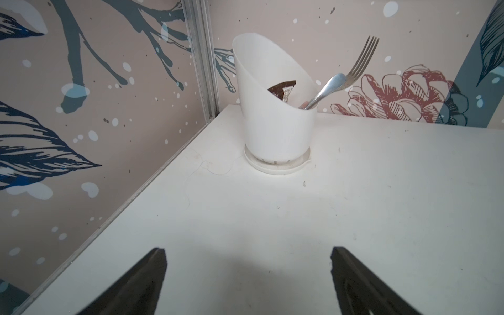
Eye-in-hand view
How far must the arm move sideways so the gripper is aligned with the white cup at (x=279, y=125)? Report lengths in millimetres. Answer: right by 39
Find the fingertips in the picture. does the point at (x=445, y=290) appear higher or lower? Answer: lower
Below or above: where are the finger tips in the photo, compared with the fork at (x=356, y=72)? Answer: below
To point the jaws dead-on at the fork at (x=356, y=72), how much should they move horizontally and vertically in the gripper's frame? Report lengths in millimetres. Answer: right by 142; up by 73
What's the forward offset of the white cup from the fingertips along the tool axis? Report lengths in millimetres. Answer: 160
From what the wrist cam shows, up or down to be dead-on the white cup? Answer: up
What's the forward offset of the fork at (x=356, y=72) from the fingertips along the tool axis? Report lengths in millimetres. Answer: 192
